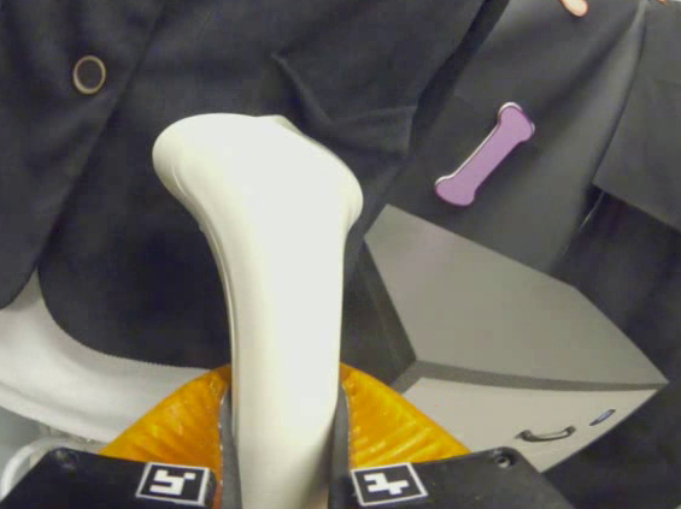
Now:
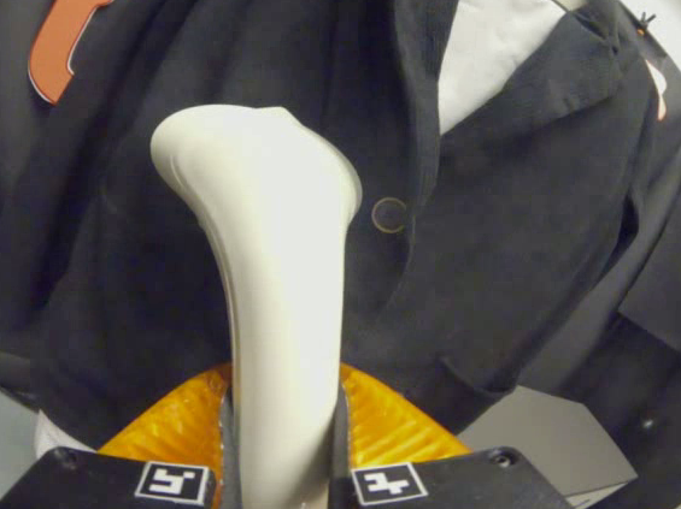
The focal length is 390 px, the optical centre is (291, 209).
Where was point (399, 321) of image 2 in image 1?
[186, 10]
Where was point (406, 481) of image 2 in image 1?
on the gripper
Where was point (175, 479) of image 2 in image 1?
on the gripper
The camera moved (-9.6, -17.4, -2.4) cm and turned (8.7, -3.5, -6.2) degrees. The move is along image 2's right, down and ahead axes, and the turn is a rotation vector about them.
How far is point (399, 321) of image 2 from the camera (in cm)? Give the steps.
Match in image 1: (186, 10)
Lens distortion: too large to triangulate
Depth by eye ~ 21.6 cm
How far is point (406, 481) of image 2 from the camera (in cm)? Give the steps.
Match in image 1: it moves with the camera, so can't triangulate
Depth by eye ~ 5.8 cm
